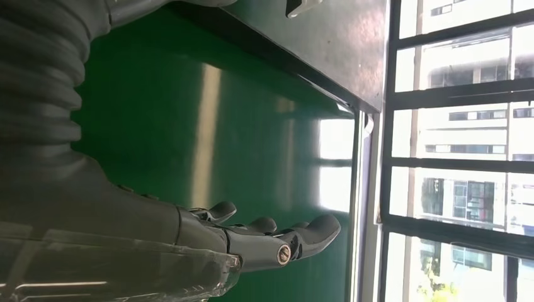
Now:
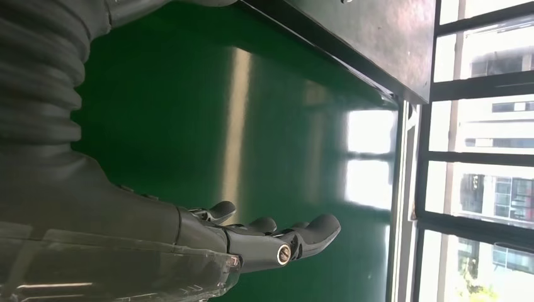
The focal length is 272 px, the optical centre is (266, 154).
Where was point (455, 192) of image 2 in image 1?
[417, 196]
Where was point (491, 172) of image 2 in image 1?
[450, 176]
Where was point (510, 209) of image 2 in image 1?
[466, 210]
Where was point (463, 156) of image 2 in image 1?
[424, 161]
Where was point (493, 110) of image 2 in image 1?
[450, 118]
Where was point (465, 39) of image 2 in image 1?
[423, 53]
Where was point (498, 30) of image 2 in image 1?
[452, 45]
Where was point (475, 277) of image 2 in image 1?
[437, 275]
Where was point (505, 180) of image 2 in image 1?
[461, 183]
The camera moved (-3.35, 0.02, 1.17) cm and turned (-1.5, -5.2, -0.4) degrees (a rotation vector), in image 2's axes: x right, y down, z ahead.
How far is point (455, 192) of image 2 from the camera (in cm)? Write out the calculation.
Same point in image 1: (417, 196)
Lens distortion: small
Corrected for the turn = (417, 196) rotated by (1.5, 5.2, 0.4) degrees = (450, 192)
Disparity in x = 450 - 455 = -5 px, too small to triangulate
Depth by eye ≈ 241.7 cm
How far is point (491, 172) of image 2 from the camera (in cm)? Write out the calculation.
Same point in image 1: (450, 176)
Lens distortion: small
Corrected for the turn = (450, 176) rotated by (1.5, 5.2, 0.4) degrees = (488, 172)
Disparity in x = 488 - 491 = -3 px, too small to triangulate
Depth by eye ≈ 227.6 cm
